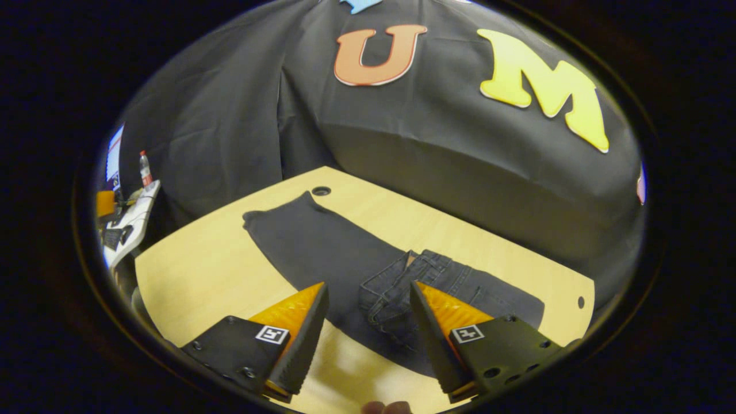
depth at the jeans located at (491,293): 8.6 in
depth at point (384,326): 6.9 in
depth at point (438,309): 3.8 in
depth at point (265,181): 27.5 in
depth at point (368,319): 7.5 in
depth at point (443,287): 8.9 in
